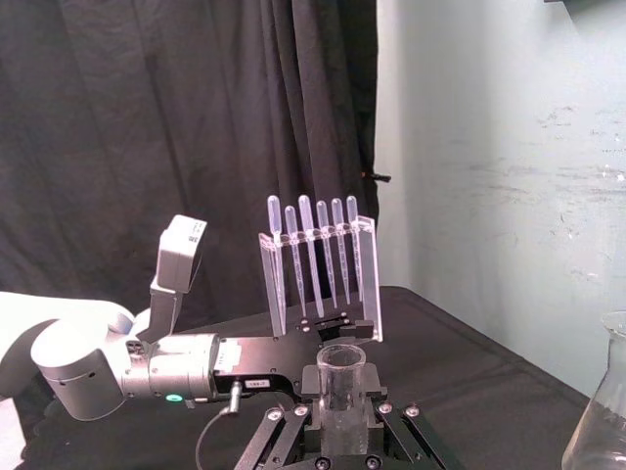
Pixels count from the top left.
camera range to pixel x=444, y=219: 43.6 in.
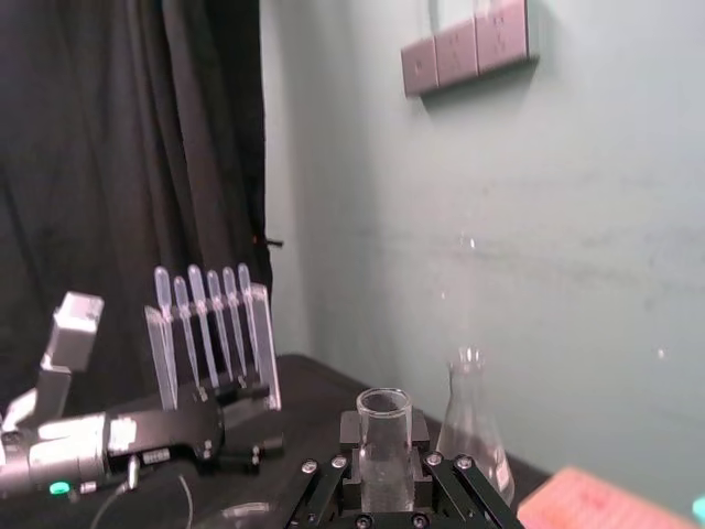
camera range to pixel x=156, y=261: 44.1 in.
